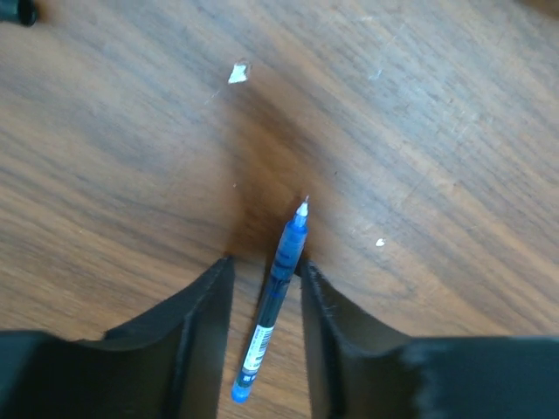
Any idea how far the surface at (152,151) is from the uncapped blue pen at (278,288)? Close to 75 millimetres.
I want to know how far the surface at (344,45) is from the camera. Roughly 112 millimetres.
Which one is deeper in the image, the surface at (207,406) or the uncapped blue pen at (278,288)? The uncapped blue pen at (278,288) is farther.
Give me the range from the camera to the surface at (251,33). It's 110 millimetres away.
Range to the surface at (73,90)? Roughly 118 millimetres.
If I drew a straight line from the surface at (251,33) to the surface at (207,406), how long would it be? 116 millimetres
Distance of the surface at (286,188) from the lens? Estimated at 134 millimetres.
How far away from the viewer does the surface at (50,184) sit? It's about 134 millimetres away.
